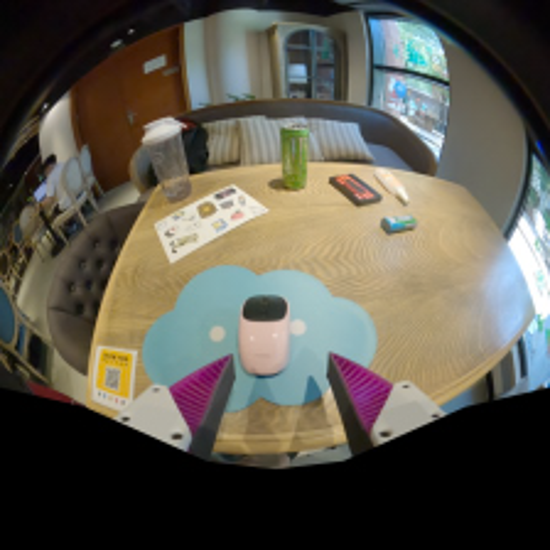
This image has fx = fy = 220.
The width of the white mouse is 55mm.
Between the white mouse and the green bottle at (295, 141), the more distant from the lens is the green bottle.
